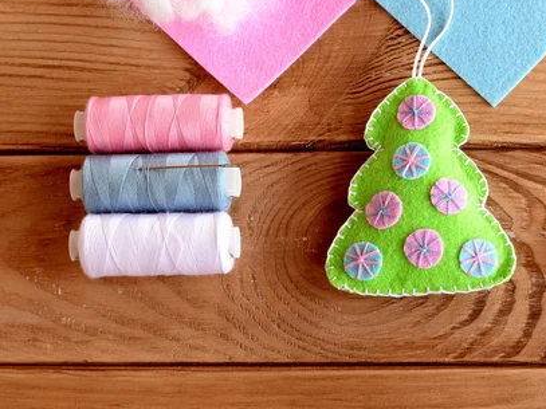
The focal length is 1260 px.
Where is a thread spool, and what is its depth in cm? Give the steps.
Pixel: (156, 244)
Endpoints: (69, 244), (239, 243)
Size in the image = √((239 - 69)² + (244 - 243)²) = 170 px
True size ≈ 6.6 cm
Depth = focal length × true size / size in the image = 1260 × 6.6 / 170 = 48.9 cm
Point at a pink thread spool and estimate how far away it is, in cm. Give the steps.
Pixel: (158, 124)
Endpoints: (73, 125), (242, 121)
Size in the image = √((242 - 73)² + (125 - 121)²) = 169 px
True size ≈ 6.6 cm
Depth = focal length × true size / size in the image = 1260 × 6.6 / 169 = 49.2 cm
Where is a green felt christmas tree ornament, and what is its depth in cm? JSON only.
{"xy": [417, 193], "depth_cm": 48.8}
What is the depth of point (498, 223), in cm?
49.7
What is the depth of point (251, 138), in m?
0.511
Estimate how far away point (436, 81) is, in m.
0.511
